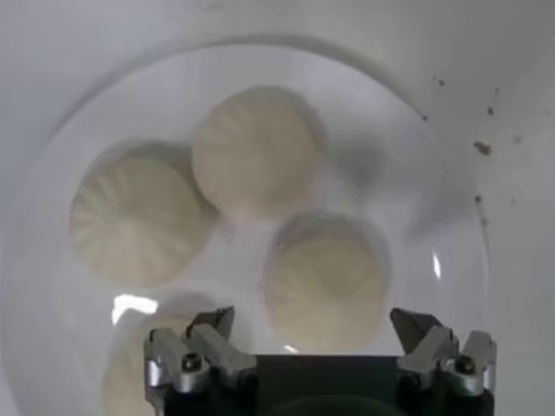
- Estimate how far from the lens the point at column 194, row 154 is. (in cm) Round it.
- 27 cm.
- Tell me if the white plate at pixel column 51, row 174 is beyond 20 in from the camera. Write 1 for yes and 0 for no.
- 0
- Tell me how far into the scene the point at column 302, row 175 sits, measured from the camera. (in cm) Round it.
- 27 cm.
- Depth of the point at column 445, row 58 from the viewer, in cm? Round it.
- 31 cm.
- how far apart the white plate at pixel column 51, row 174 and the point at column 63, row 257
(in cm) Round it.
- 5 cm.
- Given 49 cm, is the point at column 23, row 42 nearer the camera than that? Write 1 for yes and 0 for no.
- 1
